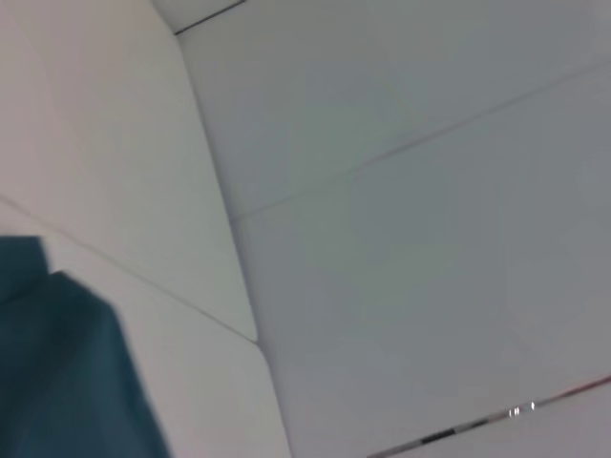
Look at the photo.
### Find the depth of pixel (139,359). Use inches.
17.5 inches

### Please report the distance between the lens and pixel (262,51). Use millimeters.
927 millimeters

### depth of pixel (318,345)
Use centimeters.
75.5 centimeters

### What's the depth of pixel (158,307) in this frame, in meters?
0.514 meters

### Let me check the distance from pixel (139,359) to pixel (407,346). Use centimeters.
37.3 centimeters

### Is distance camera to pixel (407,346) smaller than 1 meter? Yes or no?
yes

